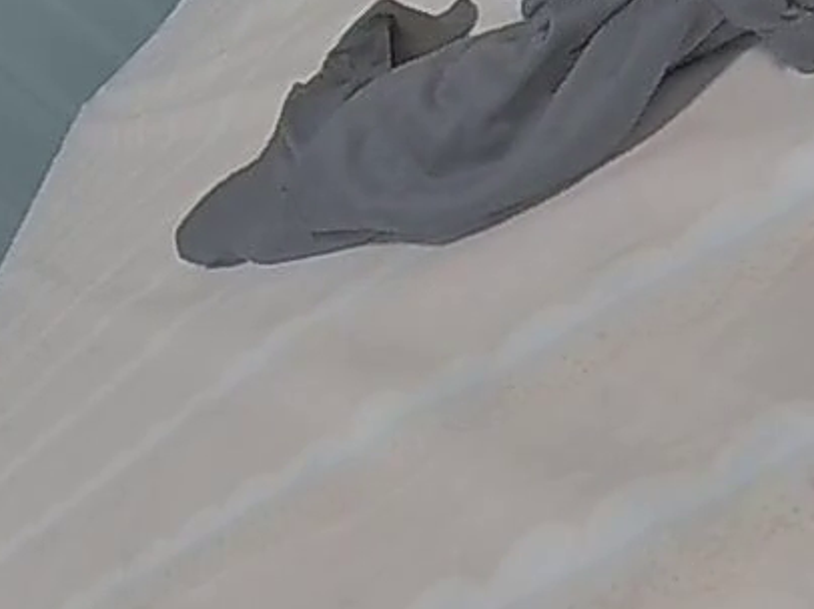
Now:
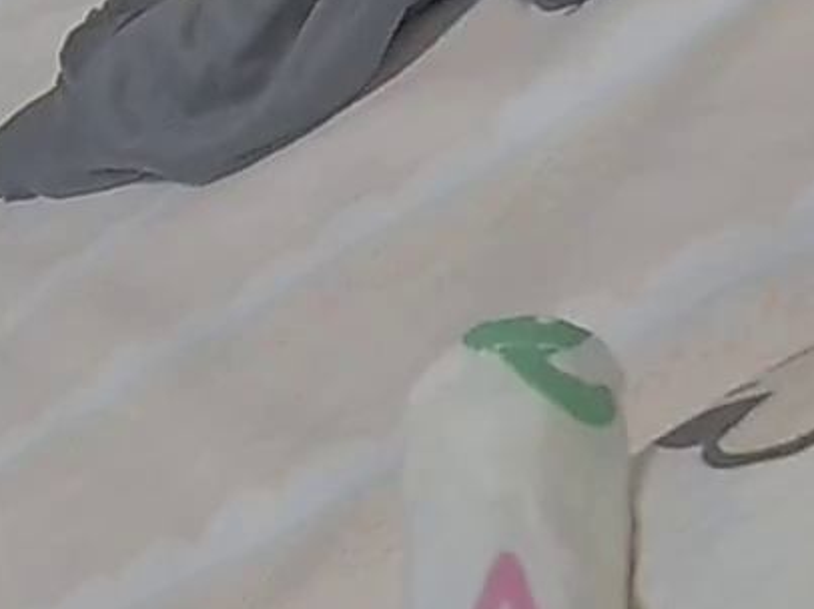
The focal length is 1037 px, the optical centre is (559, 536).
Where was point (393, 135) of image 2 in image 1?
[660, 191]
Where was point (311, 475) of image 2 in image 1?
[623, 512]
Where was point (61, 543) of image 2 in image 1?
[325, 587]
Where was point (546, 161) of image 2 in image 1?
out of view
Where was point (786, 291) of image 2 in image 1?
out of view
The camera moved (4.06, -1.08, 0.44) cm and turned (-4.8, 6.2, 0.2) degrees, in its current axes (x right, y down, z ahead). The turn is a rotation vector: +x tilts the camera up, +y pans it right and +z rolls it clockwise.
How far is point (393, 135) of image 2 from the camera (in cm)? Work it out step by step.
Match in image 1: (660, 191)
Lens distortion: too large to triangulate
Estimated depth ≈ 25.7 cm
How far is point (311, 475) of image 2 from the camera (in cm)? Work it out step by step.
Match in image 1: (623, 512)
Lens distortion: small
With the camera's turn undone = (623, 512) rotated by (4.8, -6.2, -0.2) degrees = (510, 425)
Disparity in x = 510 - 311 = 199 px
Pixels from centre = 510 - 559 = -49 px
Depth = (focal length · move right - pixels from centre · move ahead) / disparity = (1037 · 4.06 - (-49) · 0.44) / 199 = (4210.22 - (-21.56)) / 199 = 4231.78 / 199 = 21.3 cm
